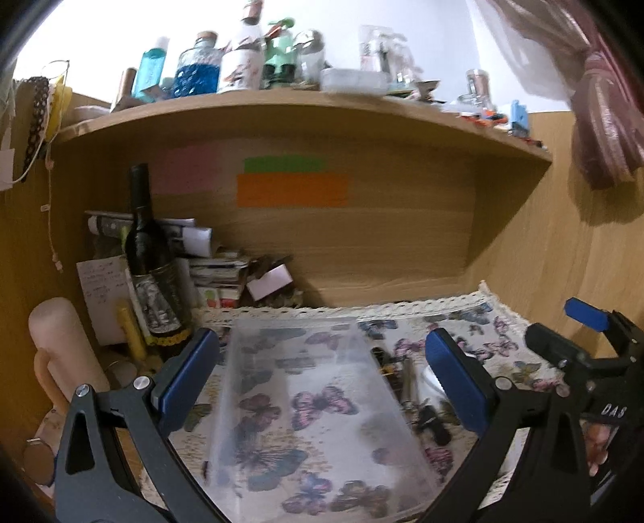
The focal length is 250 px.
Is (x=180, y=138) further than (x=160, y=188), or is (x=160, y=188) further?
(x=160, y=188)

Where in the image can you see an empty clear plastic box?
(314, 406)

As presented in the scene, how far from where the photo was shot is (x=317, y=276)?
0.503 metres

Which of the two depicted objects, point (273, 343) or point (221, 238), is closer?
point (273, 343)

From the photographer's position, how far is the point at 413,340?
0.391 meters

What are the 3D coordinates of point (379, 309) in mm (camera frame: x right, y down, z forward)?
(107, 94, 451)

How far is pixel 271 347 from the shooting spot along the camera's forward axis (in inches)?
12.52

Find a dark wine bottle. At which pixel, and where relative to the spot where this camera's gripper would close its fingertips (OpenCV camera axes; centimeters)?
[155,266], offset (-20.7, -2.7, 12.7)

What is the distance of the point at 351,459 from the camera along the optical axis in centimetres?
19.4

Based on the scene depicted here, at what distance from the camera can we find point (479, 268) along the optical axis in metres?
0.499

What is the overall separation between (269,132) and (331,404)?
0.407m

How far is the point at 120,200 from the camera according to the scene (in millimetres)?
370

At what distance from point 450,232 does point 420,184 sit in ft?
0.465

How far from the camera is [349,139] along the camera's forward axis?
0.419m

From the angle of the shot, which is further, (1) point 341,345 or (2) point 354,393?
(1) point 341,345

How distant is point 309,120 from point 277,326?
0.266 meters

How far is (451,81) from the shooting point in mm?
414

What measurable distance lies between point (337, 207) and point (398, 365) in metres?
0.300

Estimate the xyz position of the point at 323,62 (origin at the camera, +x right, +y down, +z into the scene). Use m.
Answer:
(0.002, -0.298, 0.288)

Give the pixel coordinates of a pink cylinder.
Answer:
[60,354]
